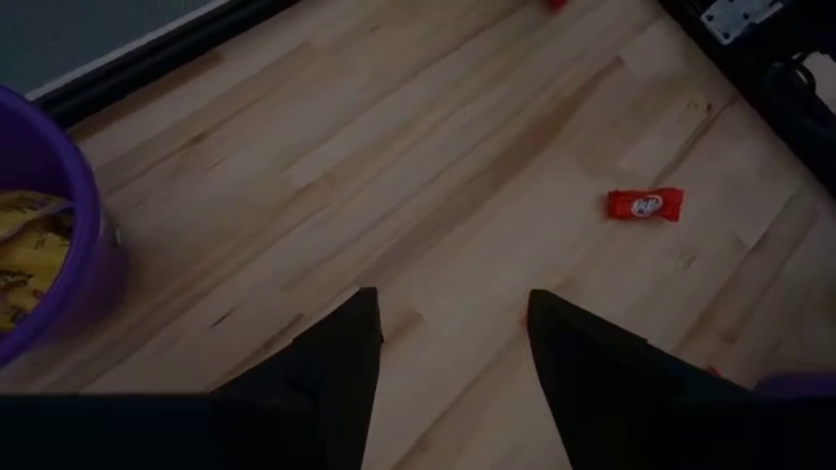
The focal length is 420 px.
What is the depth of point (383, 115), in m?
0.416
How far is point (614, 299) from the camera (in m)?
0.435
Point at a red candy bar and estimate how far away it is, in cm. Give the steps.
Pixel: (631, 204)
Edges: (608, 204), (681, 204)
Size in pixels = 681 − 608 = 73 px
Real size ≈ 7.7 cm
Depth = focal length × real size ÷ size in pixels = 420 × 7.7 ÷ 73 = 44.3 cm
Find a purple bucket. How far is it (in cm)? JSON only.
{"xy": [45, 167], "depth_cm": 26.7}
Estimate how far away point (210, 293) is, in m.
0.343
